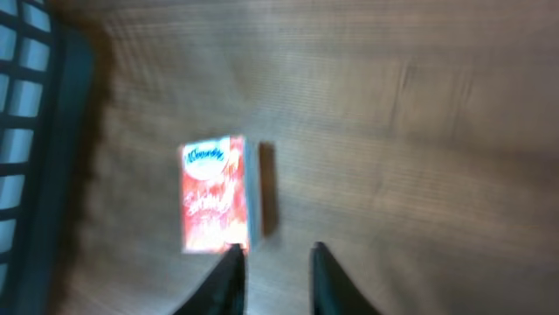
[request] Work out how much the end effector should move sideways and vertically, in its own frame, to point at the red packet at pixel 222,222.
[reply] left: 3.6 cm, down: 4.5 cm
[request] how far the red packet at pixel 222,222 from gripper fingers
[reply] around 9.4 cm
